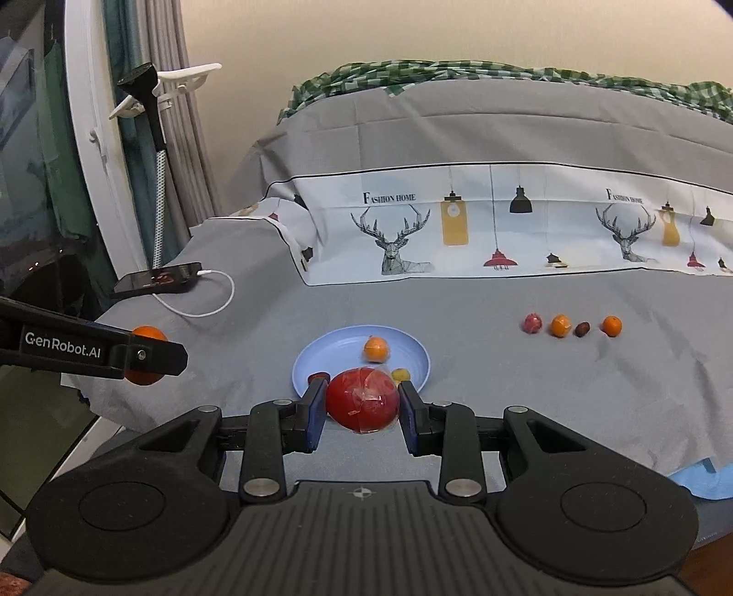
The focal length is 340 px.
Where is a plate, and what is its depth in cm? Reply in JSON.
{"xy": [337, 352], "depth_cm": 55.1}
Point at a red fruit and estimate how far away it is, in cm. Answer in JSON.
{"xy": [362, 398], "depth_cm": 12.8}
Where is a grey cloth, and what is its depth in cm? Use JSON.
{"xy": [650, 392], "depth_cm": 35.4}
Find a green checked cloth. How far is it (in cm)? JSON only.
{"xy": [395, 71], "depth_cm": 75.8}
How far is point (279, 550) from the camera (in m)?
0.041
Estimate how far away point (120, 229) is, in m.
0.993
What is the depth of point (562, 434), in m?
0.073
